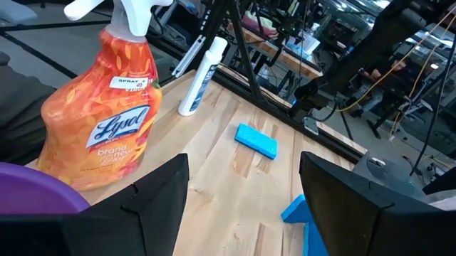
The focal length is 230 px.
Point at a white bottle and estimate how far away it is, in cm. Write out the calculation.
Location: (212, 55)
Endpoints: (184, 115), (222, 38)
Size in the image = √((222 - 184)² + (115 - 38)²) = 86 px
Actual size ≈ 18.2 cm
Distance from the camera = focal length · actual size / size in the image = 230 · 18.2 / 86 = 48.7 cm
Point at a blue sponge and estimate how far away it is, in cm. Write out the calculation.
Location: (261, 143)
Endpoints: (237, 130), (276, 150)
Size in the image = √((276 - 237)² + (150 - 130)²) = 44 px
Actual size ≈ 10.5 cm
Distance from the camera = focal length · actual size / size in the image = 230 · 10.5 / 44 = 54.9 cm
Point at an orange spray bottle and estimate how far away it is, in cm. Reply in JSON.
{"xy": [98, 112], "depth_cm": 23.0}
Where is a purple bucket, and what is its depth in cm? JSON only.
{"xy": [35, 194], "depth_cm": 15.0}
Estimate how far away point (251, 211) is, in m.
0.395
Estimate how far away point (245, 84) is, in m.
0.783
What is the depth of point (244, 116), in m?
0.644
